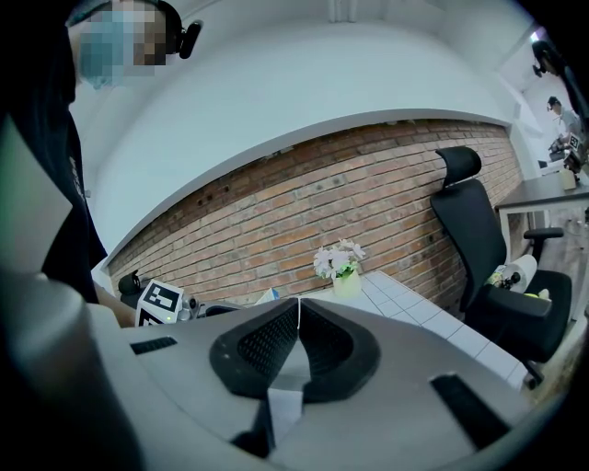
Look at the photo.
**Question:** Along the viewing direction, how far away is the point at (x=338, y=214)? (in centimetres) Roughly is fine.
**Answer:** 61 centimetres

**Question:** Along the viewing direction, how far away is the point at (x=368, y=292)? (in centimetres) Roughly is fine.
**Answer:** 44 centimetres

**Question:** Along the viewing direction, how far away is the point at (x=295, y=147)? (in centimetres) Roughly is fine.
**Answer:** 64 centimetres

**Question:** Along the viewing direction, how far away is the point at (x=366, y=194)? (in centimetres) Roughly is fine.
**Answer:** 59 centimetres

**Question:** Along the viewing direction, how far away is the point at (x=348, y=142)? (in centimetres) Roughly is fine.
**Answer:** 60 centimetres

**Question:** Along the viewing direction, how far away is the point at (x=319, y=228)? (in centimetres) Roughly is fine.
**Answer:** 62 centimetres

